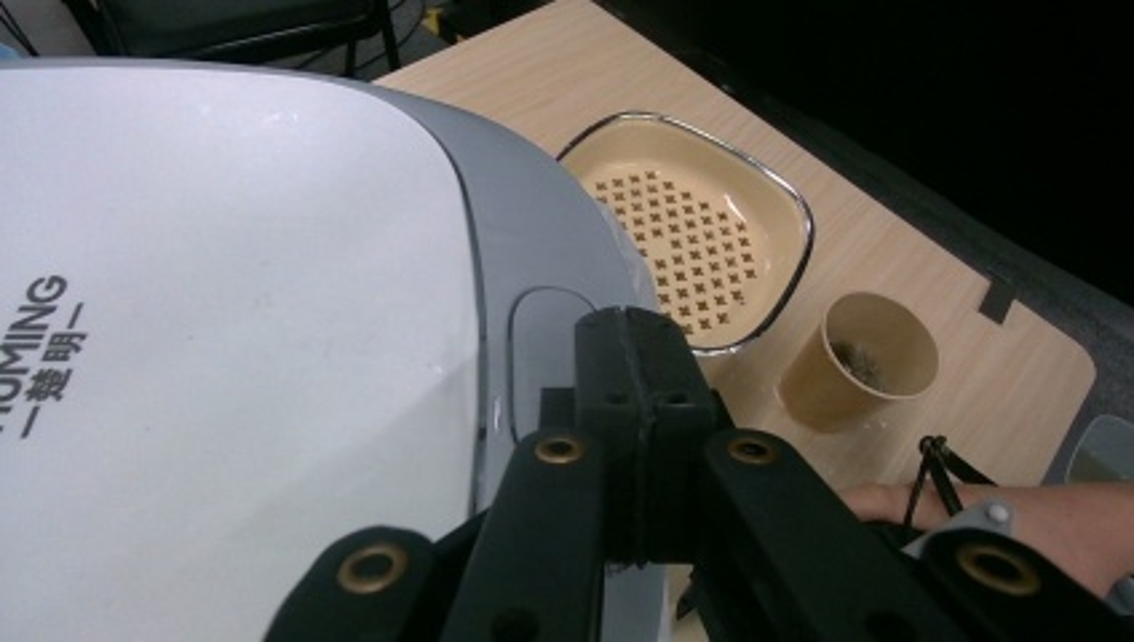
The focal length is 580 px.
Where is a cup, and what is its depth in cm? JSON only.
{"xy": [833, 378], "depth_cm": 34.1}
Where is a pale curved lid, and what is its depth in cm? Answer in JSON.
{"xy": [247, 407], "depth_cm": 10.4}
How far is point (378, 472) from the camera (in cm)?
10.3
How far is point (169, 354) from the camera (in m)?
0.10
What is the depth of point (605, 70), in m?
0.57
